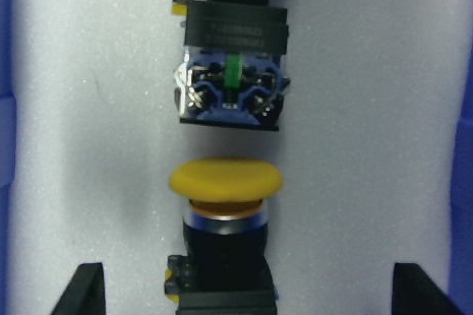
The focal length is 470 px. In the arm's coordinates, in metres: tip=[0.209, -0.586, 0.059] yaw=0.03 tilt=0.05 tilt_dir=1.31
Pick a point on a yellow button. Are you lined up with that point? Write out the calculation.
Yellow button: at (215, 180)
Going straight down, the gripper lands at: (252, 272)
Error right in the image ~ -0.012 m
Error up in the image ~ 0.032 m
Image right, in the arm's axes = (cos(yaw), sin(yaw)) = (cos(0.03), sin(0.03)) = (1.000, 0.030)
Image up, in the arm's axes = (-sin(yaw), cos(yaw)) = (-0.030, 1.000)
Move = error right * image right + error up * image up = -0.012 * (1.000, 0.030) + 0.032 * (-0.030, 1.000) = (-0.013, 0.032) m
Target = tip + move = (0.209, -0.586) + (-0.013, 0.032) = (0.196, -0.554) m
Length of the move = sqrt((-0.013)**2 + 0.032**2) = 0.035 m
Lined up (within 0.02 m)? 0.035 >= 0.02, so no
